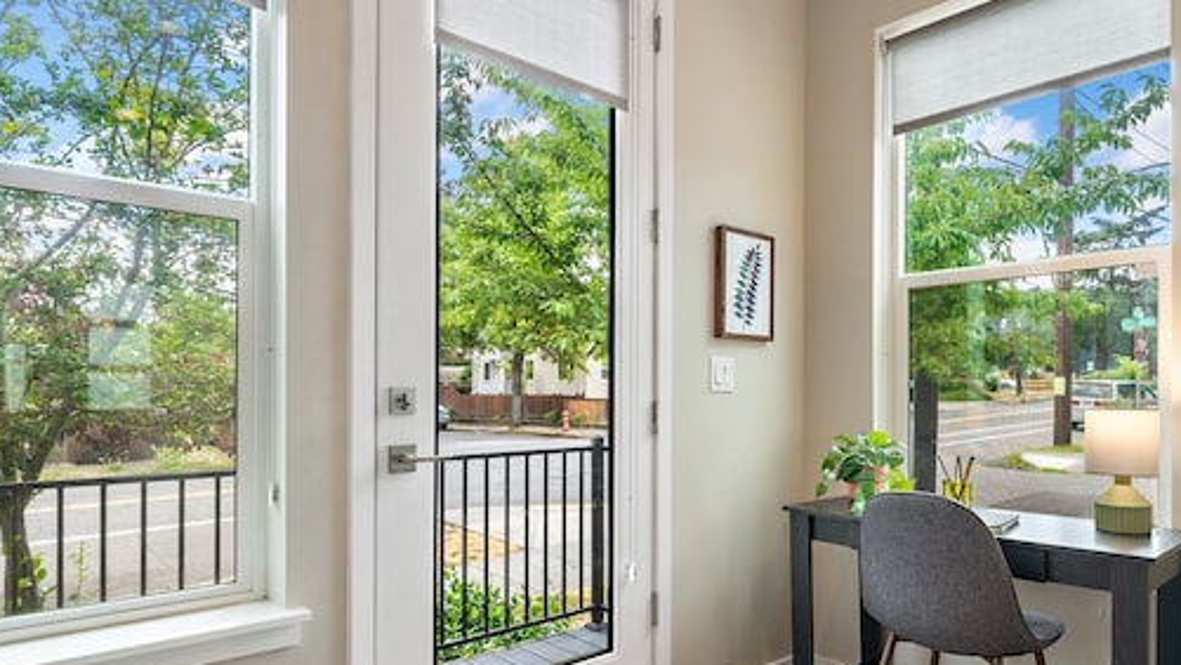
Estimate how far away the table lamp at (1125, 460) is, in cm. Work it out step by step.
Opposite edges: (1122, 408), (1120, 536)
Real size ≈ 34.6 cm
Size in the image = √((1122 - 1120)² + (536 - 408)²) = 128 px
Focal length ≈ 750 px
Distance = focal length × real size / size in the image = 750 × 34.6 / 128 = 202.7 cm
